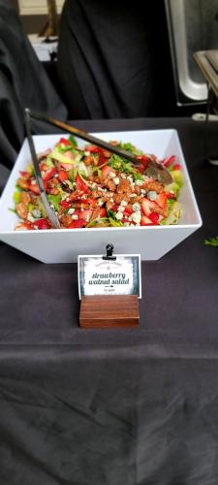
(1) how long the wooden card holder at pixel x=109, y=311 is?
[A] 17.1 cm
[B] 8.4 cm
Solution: [B]
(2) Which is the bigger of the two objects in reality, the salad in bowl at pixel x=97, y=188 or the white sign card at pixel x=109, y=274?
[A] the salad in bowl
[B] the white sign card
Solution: [A]
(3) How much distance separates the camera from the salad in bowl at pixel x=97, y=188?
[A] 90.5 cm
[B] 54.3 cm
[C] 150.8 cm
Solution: [A]
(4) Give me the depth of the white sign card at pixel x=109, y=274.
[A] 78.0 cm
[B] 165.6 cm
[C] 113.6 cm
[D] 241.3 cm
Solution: [A]
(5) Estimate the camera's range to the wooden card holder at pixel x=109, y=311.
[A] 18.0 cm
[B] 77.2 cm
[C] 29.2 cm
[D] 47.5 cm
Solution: [B]
